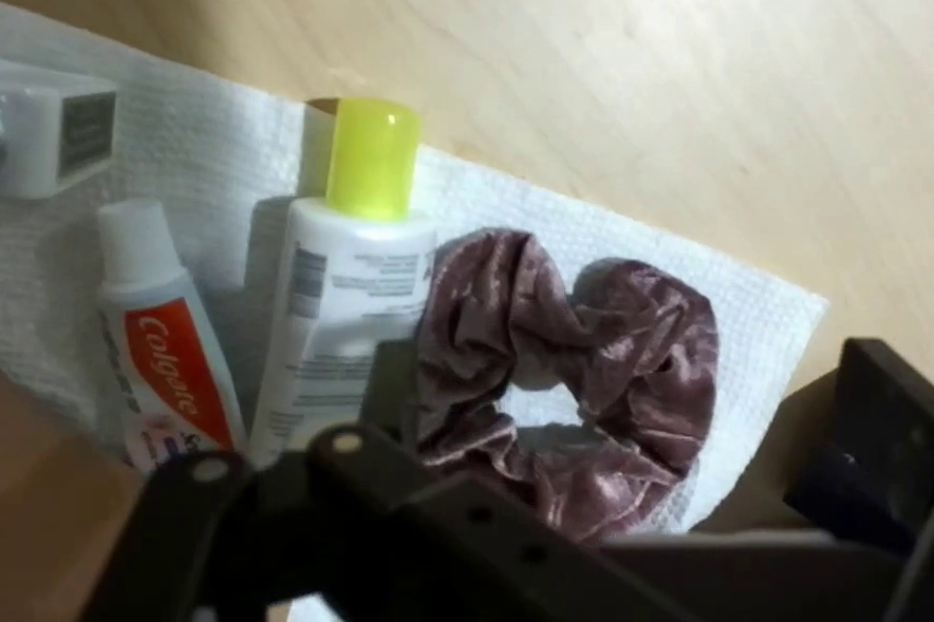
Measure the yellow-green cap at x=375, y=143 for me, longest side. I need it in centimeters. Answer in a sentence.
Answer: The longest measurement of the yellow-green cap at x=375, y=143 is around 3.0 cm.
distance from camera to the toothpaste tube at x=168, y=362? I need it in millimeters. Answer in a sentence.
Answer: The camera is separated from the toothpaste tube at x=168, y=362 by 206 mm.
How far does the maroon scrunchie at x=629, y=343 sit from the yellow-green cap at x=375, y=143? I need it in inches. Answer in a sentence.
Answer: Measured point to point, the yellow-green cap at x=375, y=143 and the maroon scrunchie at x=629, y=343 are 3.6 in apart.
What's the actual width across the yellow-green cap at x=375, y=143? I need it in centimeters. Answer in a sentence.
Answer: Side to side, the width of the yellow-green cap at x=375, y=143 is about 2.1 cm.
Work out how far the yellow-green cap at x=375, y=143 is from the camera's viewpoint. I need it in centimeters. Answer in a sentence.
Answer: The z-distance from the camera to the yellow-green cap at x=375, y=143 is 19.6 cm.
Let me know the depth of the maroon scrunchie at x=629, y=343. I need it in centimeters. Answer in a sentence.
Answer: The depth of the maroon scrunchie at x=629, y=343 is 22.6 cm.
